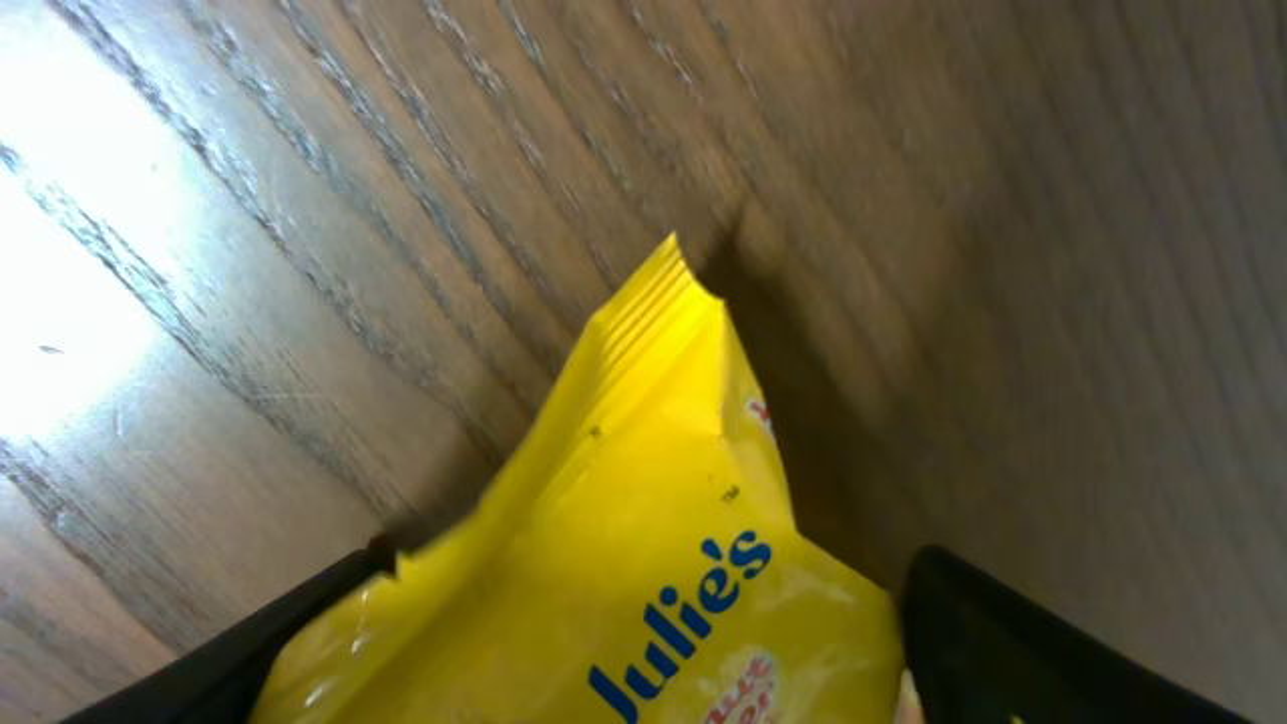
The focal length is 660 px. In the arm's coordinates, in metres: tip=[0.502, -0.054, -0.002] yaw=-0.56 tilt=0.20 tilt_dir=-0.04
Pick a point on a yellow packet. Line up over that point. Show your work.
Yellow packet: at (628, 596)
Going straight down, the gripper lands at: (636, 598)
Error right in the picture ≈ -0.004 m
Error up in the picture ≈ 0.013 m
Picture right, in the arm's axes = (cos(yaw), sin(yaw)) = (cos(-0.56), sin(-0.56)) = (0.847, -0.531)
Picture up, in the arm's axes = (-sin(yaw), cos(yaw)) = (0.531, 0.847)
Move = error right * picture right + error up * picture up = -0.004 * (0.847, -0.531) + 0.013 * (0.531, 0.847) = (0.004, 0.013) m
New position = tip + move = (0.502, -0.054) + (0.004, 0.013) = (0.506, -0.041) m
Length of the move = sqrt(0.004^2 + 0.013^2) = 0.014 m
Lined up before moving (within 0.02 m)? 0.014 < 0.02, so yes
